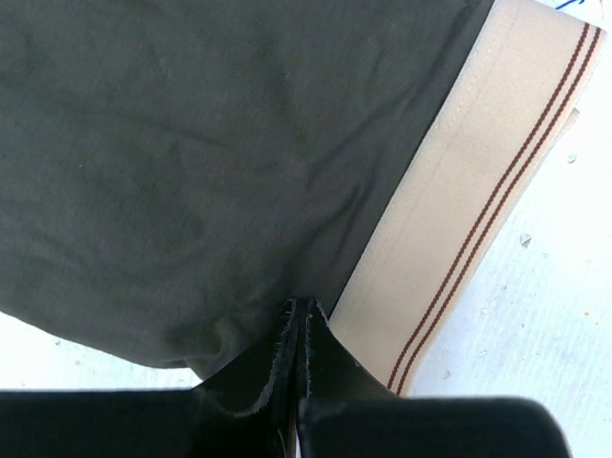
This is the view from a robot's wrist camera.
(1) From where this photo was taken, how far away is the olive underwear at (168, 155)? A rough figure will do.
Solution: 5 inches
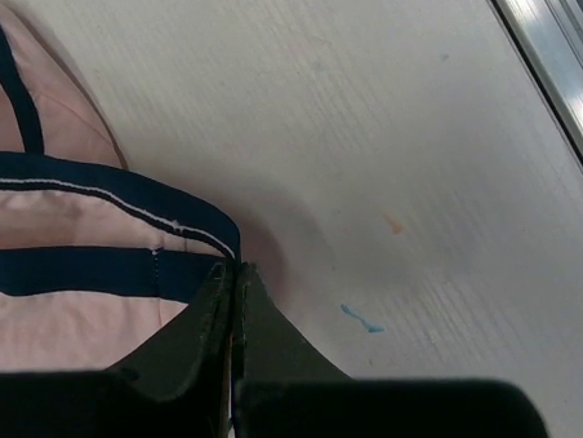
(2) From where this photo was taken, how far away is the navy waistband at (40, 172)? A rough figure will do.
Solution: 6 inches
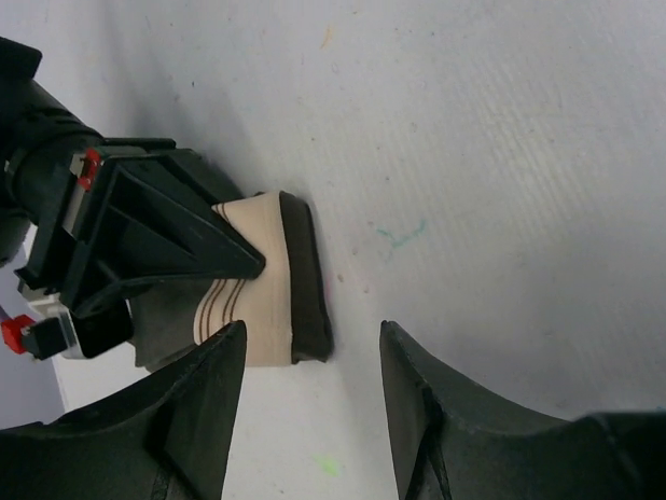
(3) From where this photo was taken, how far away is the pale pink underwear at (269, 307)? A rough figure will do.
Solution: 7 inches
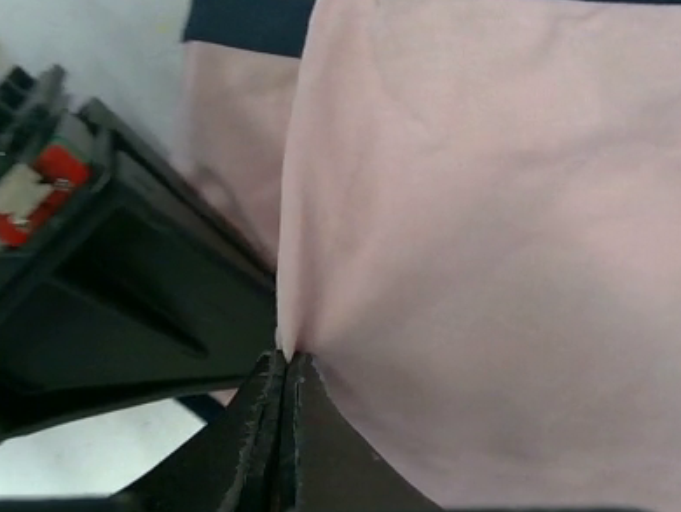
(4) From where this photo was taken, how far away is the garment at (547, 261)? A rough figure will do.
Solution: 6 inches
